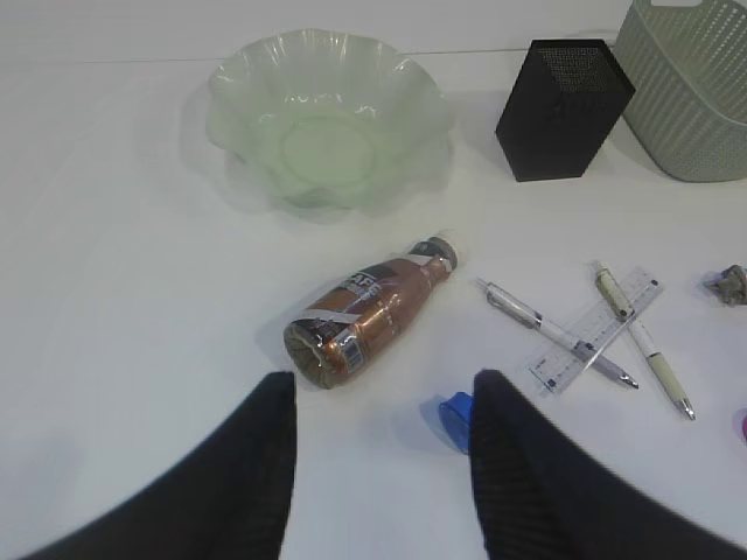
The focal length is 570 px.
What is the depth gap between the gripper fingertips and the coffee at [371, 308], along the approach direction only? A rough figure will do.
Roughly 26 cm ahead of the tips.
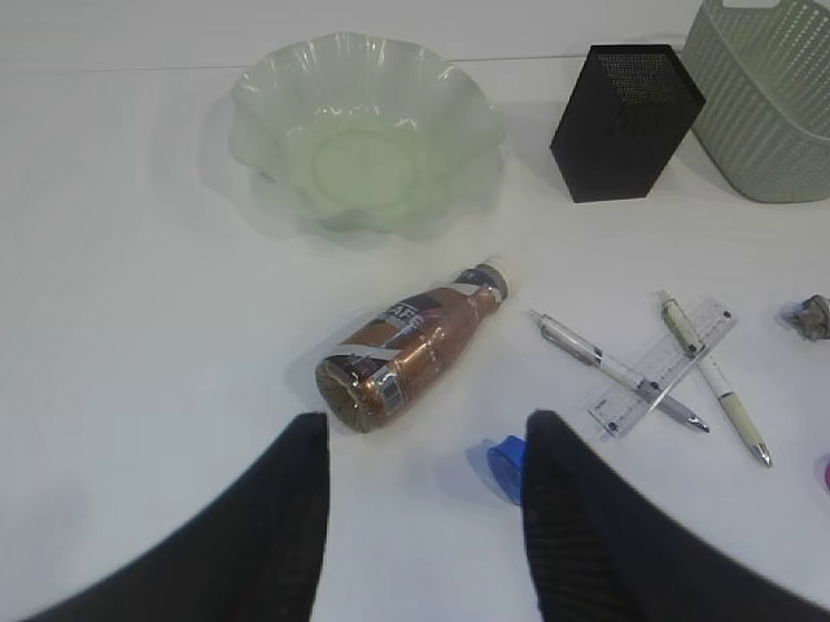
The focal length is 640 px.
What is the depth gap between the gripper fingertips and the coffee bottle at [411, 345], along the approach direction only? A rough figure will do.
Roughly 26 cm ahead of the tips.
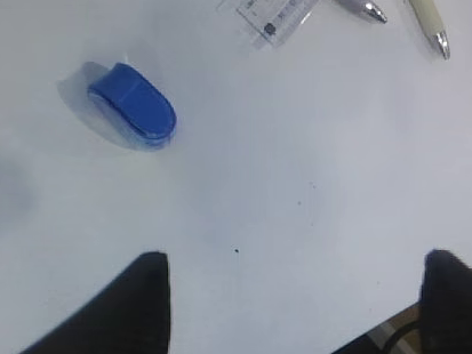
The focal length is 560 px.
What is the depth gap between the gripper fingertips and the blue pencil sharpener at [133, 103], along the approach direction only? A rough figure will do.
Roughly 12 cm ahead of the tips.
